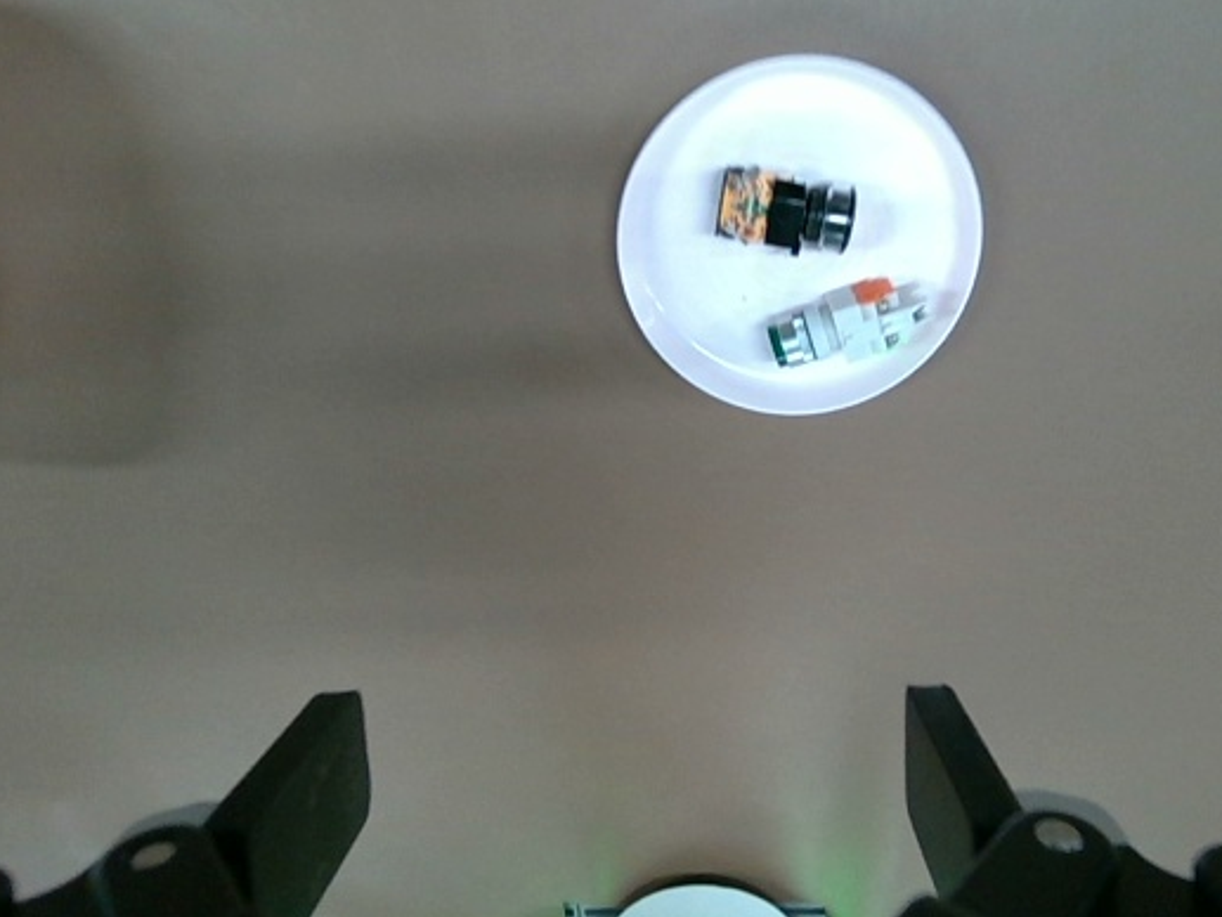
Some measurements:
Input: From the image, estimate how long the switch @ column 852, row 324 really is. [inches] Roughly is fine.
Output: About 3 inches
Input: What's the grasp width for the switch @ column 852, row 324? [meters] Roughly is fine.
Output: About 0.04 meters
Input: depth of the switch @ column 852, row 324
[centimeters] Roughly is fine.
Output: About 46 centimeters
